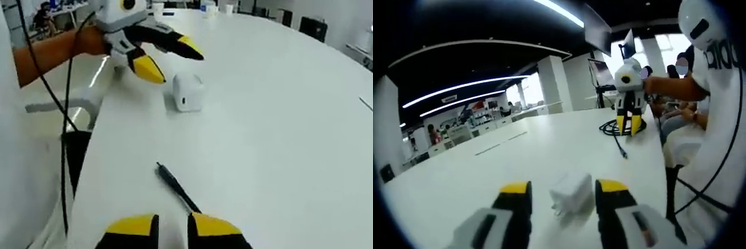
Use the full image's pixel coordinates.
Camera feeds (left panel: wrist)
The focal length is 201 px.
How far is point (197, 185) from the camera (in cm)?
16.9
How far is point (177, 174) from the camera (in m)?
0.177
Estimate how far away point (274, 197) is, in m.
0.156
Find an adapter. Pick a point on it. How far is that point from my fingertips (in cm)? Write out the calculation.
Where the fingertips would meet: pixel (189, 210), depth ≈ 12.8 cm
Adapter: pixel (187, 91), depth ≈ 24.2 cm
Ahead = object depth - fingertip depth = 24.2 - 12.8 = 11.4 cm
Right of the fingertips ≈ 0.6 cm
Down from the fingertips ≈ -10.1 cm
Total distance = √(ahead² + right² + down²) = √(11.4² + 0.6² + (-10.1)²) = 15.2 cm
